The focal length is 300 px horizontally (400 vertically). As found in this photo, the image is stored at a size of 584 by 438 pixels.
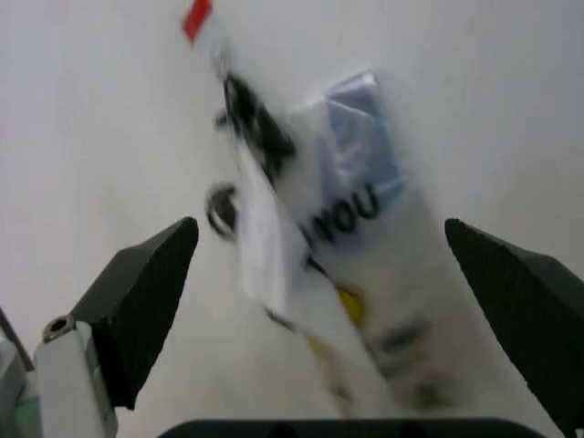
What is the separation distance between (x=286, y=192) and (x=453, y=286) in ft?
0.703

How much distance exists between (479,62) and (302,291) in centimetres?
24.3

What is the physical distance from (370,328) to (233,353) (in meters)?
0.232

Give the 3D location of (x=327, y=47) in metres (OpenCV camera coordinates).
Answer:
(0.045, -0.148, 0.336)

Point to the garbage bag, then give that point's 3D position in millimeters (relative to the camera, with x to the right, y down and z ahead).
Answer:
(356, 247), at (85, 24, 368)

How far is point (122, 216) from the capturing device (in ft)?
1.680

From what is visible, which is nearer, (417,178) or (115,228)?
(417,178)

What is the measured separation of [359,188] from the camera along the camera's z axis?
34.9 cm

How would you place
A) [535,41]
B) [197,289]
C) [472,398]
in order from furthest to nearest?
[197,289]
[472,398]
[535,41]

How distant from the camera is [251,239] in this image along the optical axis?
0.323m

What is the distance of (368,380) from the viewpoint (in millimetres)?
305

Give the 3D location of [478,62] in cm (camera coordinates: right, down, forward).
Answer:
(18.8, -11.7, 28.8)

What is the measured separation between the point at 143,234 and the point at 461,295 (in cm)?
47.6

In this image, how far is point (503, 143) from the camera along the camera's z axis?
0.966ft

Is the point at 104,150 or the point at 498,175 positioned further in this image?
the point at 104,150

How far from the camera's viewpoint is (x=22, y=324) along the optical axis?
28.54 inches

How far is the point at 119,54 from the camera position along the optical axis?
441 millimetres

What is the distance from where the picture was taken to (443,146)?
0.313 m
